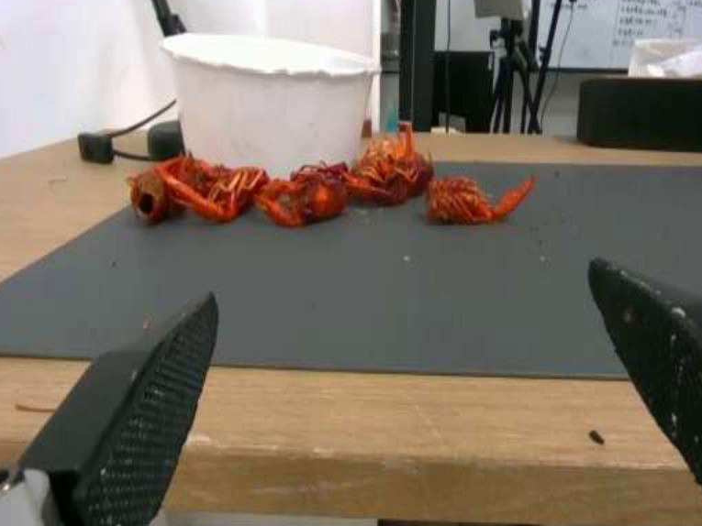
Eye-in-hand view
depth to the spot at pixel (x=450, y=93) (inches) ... 100.8
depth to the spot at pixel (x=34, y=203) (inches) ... 16.5
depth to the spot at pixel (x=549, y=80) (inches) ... 97.7
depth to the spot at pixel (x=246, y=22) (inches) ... 29.3
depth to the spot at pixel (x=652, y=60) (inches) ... 26.1
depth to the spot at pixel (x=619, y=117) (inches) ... 25.3
